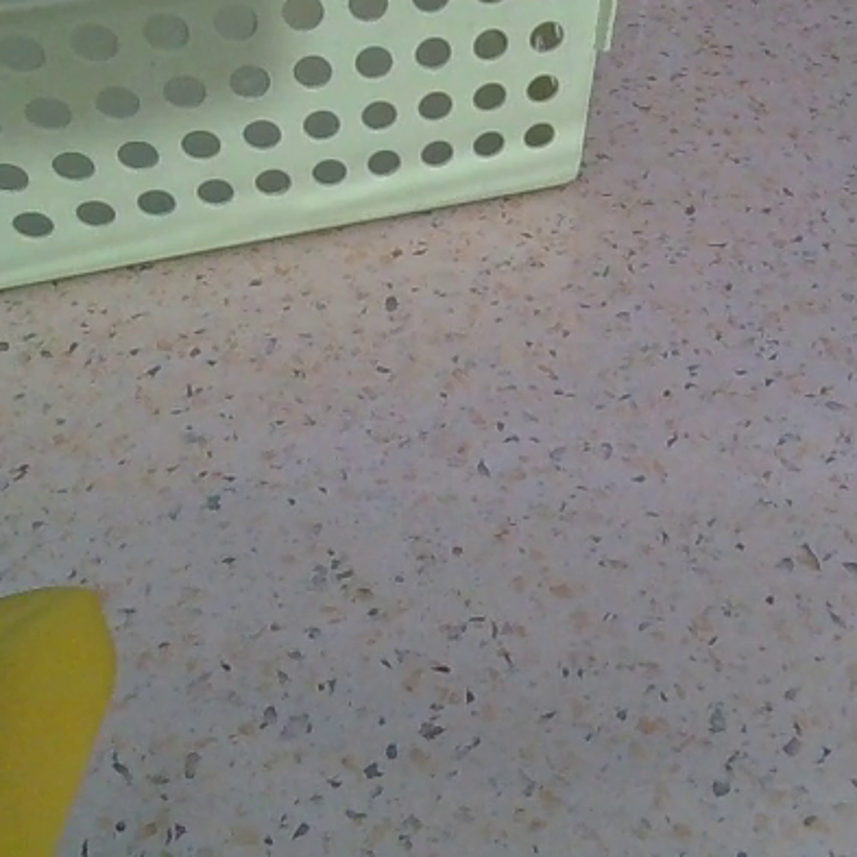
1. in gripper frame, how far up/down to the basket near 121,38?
4.7 cm up
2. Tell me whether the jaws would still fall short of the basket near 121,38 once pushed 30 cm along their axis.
No
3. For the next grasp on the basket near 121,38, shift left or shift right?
Left
